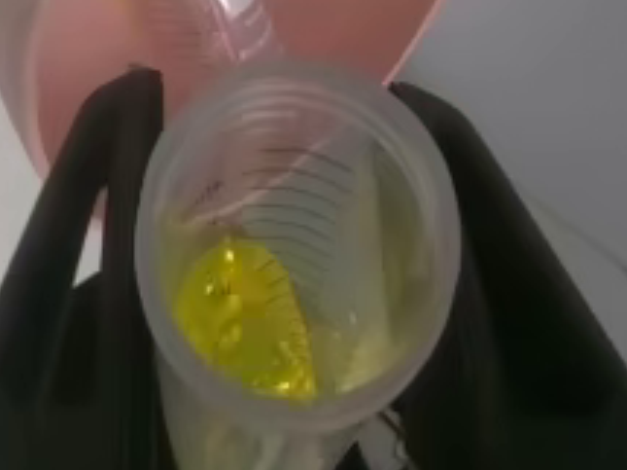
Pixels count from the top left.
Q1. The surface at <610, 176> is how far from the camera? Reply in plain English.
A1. Looking through the camera, the surface at <610, 176> is about 0.399 metres away.

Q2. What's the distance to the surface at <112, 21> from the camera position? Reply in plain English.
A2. From where the picture was taken, the surface at <112, 21> is about 0.291 metres away.

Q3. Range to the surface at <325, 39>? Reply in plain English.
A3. In camera coordinates, the surface at <325, 39> has a depth of 0.307 metres.

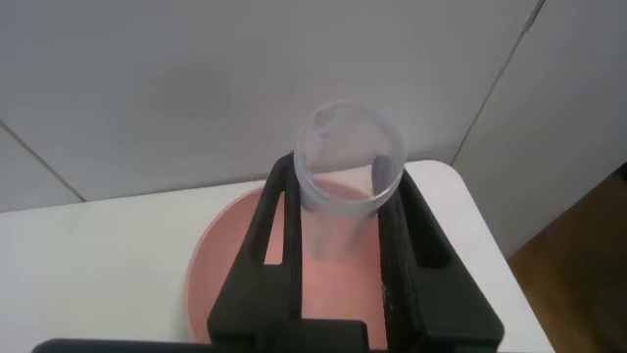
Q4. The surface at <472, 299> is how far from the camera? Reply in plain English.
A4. Looking through the camera, the surface at <472, 299> is about 0.070 metres away.

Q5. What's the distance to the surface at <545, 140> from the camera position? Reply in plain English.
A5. From where the picture was taken, the surface at <545, 140> is about 0.394 metres away.

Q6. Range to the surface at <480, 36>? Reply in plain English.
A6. In camera coordinates, the surface at <480, 36> has a depth of 0.244 metres.

